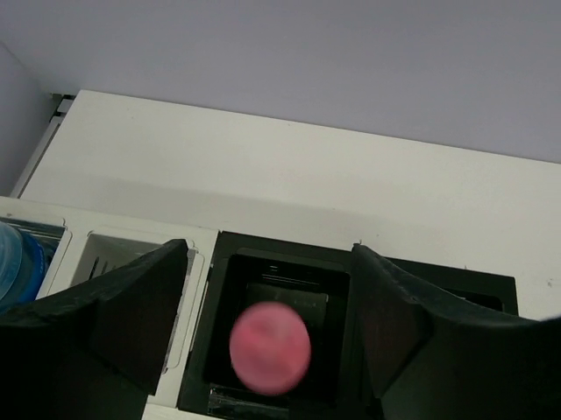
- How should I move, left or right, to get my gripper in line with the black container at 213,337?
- Left
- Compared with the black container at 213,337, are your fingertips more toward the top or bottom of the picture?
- Top
